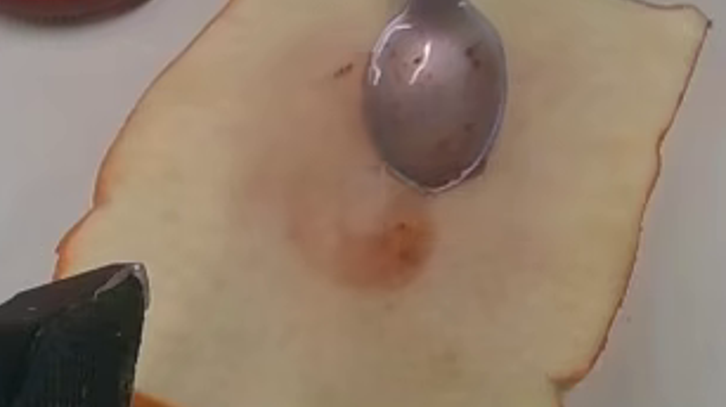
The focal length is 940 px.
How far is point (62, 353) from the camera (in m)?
0.078
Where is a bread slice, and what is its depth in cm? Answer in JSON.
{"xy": [363, 339], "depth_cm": 16.4}
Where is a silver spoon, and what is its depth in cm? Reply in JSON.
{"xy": [436, 79], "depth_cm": 17.8}
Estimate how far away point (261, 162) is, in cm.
18.4
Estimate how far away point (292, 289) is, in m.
0.169
